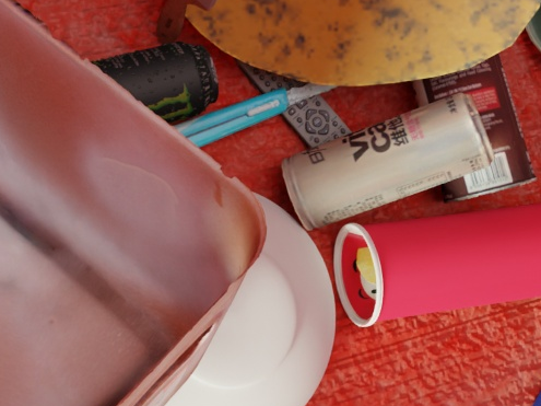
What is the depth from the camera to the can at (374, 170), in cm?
67.9
